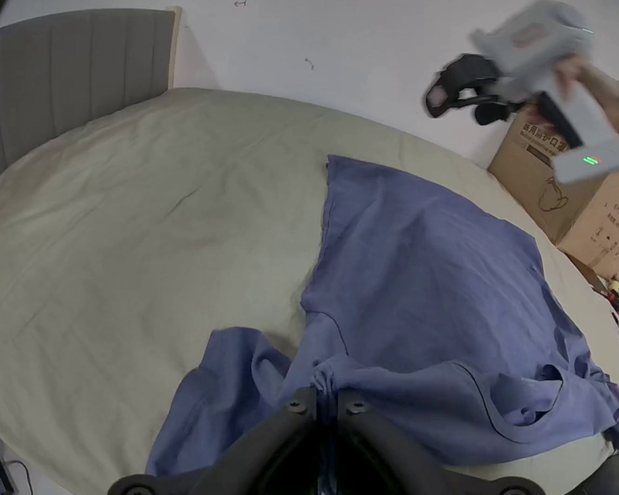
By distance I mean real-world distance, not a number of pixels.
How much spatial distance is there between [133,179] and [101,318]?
0.242 m

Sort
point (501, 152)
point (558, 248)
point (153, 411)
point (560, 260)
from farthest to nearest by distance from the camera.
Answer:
point (501, 152) > point (558, 248) > point (560, 260) > point (153, 411)

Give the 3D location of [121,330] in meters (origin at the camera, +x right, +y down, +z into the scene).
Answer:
(-0.151, 0.061, 0.169)

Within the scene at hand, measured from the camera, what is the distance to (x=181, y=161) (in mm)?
394

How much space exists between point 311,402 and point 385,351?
13.8 cm

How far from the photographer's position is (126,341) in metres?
0.164

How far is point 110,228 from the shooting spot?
0.820ft

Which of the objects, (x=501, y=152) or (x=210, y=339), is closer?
(x=210, y=339)

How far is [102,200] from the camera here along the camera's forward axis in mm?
283

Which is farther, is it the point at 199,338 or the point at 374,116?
the point at 374,116

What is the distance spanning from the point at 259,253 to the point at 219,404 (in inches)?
6.26

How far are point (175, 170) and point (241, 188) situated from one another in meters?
0.120

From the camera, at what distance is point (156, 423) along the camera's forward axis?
0.127 metres

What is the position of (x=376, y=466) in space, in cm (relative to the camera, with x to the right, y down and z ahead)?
(1.8, 6.0, 5.3)

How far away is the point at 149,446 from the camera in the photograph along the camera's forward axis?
0.113 meters

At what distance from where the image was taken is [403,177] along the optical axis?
1.580 feet

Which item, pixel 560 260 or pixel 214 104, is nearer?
pixel 560 260

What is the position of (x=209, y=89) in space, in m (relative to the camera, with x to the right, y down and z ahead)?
(-0.433, -0.689, 0.966)

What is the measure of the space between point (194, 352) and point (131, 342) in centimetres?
5.3

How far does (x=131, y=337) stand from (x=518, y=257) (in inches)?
23.42

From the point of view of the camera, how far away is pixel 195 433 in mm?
123

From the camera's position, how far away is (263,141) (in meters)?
0.519

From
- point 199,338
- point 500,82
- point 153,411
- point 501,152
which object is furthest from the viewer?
point 501,152
